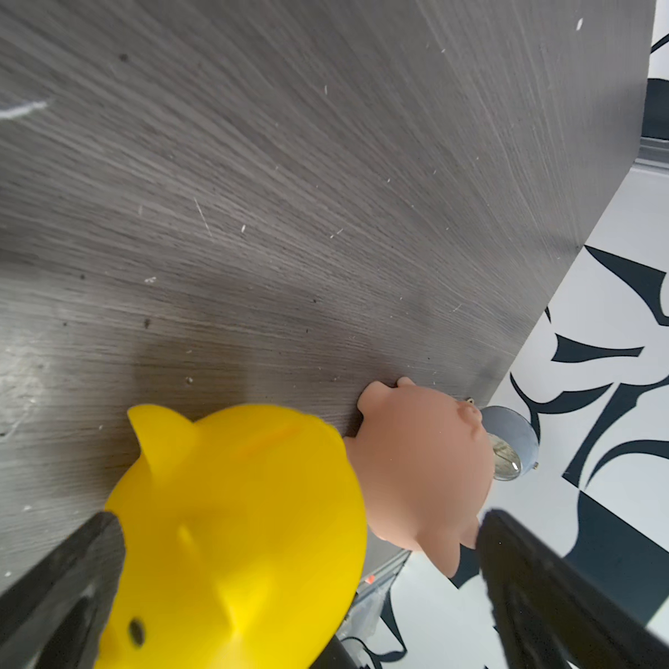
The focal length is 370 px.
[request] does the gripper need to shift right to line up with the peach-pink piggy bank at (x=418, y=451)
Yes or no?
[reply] yes
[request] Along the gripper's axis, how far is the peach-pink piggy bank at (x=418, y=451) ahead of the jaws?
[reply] Estimated 128 millimeters.
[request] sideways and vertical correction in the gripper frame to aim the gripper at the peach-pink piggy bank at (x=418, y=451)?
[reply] Move the gripper 85 millimeters to the right and 101 millimeters down.
